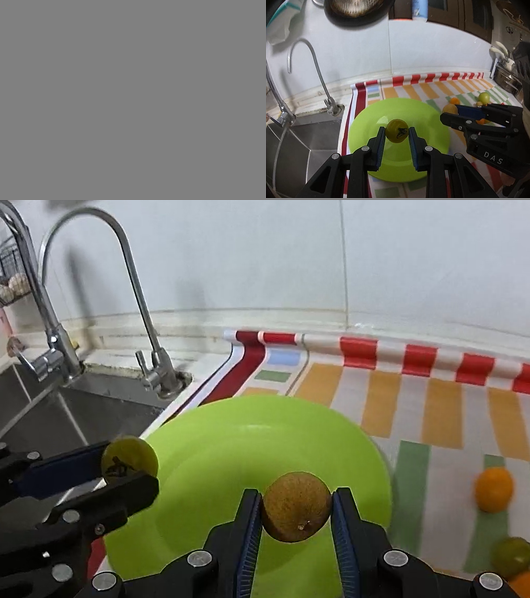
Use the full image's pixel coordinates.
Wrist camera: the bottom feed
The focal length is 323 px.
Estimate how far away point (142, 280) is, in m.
0.436
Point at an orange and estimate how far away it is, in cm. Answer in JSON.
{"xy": [493, 489], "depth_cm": 19.4}
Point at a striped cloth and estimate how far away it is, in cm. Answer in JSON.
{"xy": [447, 418], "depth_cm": 29.2}
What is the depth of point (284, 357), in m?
0.409
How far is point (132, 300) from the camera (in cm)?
47.1
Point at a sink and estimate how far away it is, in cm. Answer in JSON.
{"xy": [29, 418], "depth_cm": 42.6}
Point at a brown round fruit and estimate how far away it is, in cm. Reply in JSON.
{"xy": [296, 507], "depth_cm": 11.1}
